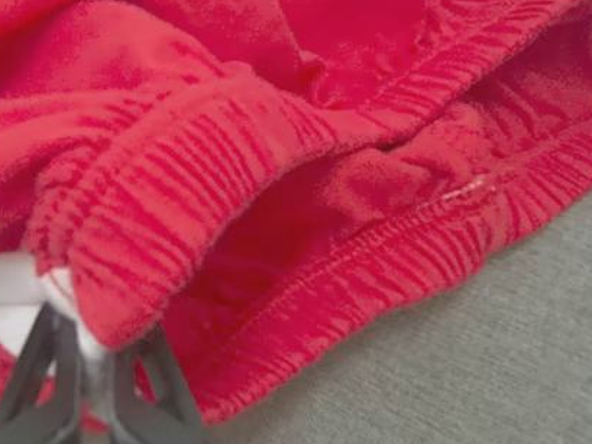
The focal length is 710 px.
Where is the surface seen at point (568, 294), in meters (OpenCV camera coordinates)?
(0.059, 0.017, 0.175)

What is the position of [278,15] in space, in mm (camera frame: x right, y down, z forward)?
(-5, -47, 172)

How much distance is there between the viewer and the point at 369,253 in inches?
6.56

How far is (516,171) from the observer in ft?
0.639

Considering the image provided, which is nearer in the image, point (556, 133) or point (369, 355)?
point (369, 355)

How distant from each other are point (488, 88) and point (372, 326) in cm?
7.7

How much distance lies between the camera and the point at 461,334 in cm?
16.6

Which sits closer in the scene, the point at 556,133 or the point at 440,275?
the point at 440,275

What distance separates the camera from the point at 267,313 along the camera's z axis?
0.156 m

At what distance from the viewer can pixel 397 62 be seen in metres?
0.193

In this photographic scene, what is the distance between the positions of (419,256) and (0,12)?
10.6 cm

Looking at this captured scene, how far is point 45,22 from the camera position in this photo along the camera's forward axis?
15.0 centimetres

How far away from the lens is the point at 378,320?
169 millimetres

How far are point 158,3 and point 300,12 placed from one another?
4.3cm

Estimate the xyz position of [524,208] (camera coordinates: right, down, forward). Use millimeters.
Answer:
(53, -2, 188)

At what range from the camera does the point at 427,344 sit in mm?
164

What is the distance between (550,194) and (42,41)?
127 mm

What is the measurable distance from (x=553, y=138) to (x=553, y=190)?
1.8 cm

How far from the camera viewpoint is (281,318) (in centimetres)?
15.5

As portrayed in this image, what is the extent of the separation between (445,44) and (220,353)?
3.87 inches
